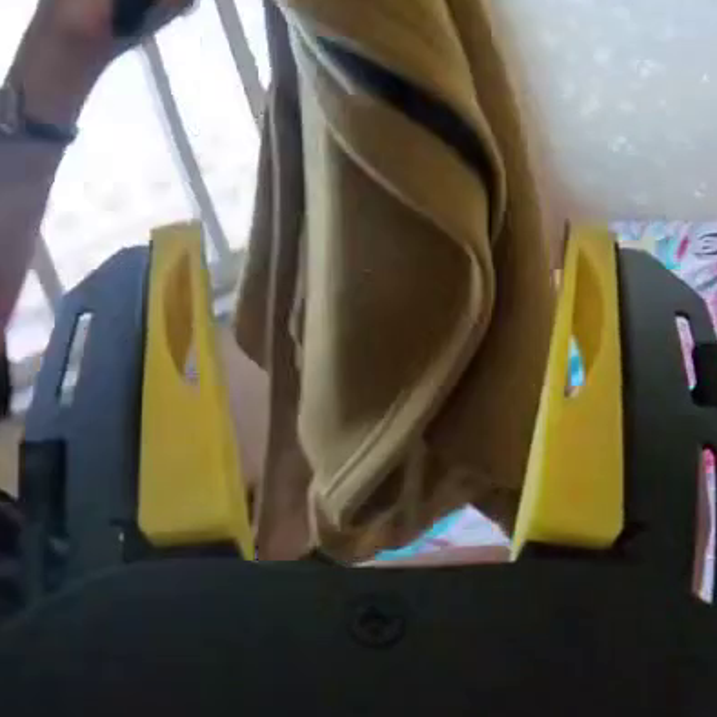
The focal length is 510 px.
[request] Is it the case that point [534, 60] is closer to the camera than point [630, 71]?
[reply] Nope
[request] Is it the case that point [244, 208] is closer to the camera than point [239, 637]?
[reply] Nope
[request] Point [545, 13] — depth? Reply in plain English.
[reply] From where the picture was taken, point [545, 13] is about 1.41 m away.
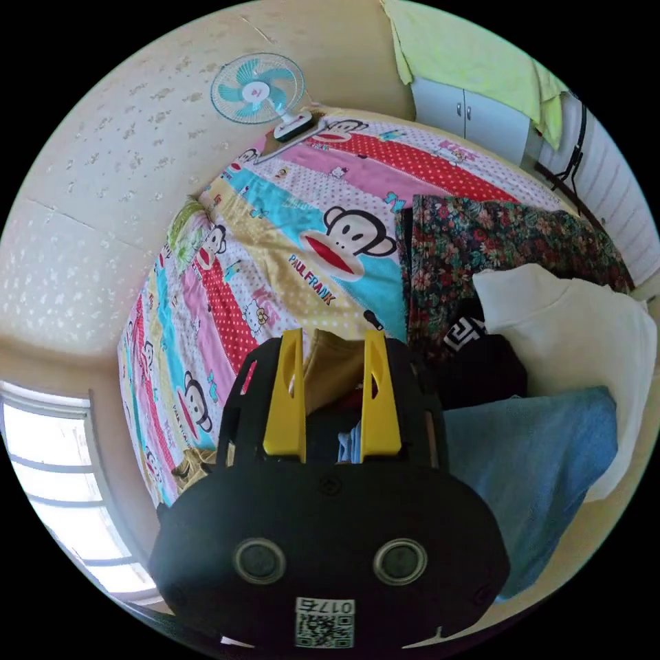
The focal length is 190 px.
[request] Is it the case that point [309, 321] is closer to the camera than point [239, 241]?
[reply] Yep
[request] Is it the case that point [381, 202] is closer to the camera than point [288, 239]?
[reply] Yep
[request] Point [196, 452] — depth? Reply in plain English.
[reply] From where the picture was taken, point [196, 452] is about 0.45 m away.
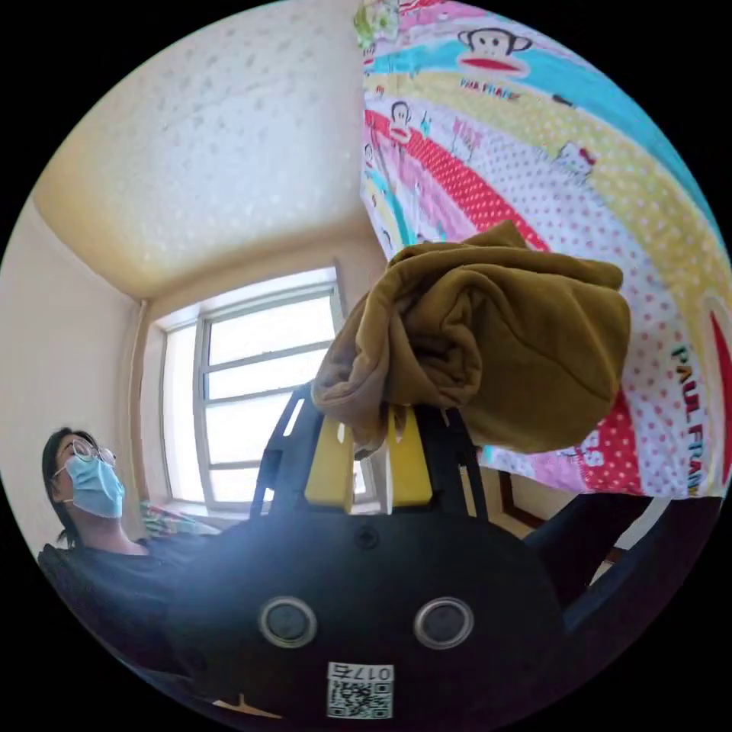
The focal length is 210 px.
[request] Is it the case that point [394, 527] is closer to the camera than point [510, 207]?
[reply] Yep
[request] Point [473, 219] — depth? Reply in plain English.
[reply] From where the picture was taken, point [473, 219] is about 0.28 m away.
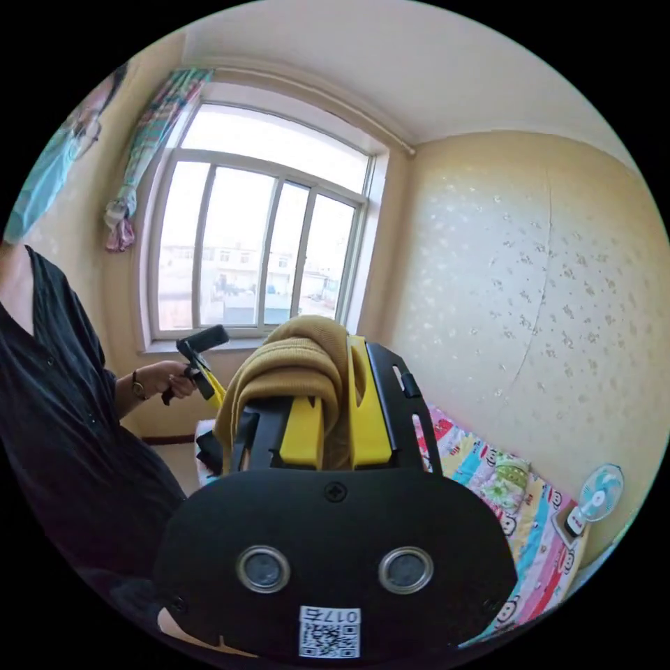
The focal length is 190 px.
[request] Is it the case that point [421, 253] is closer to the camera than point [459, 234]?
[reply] Nope
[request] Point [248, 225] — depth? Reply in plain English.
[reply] From where the picture was taken, point [248, 225] is about 1.37 m away.
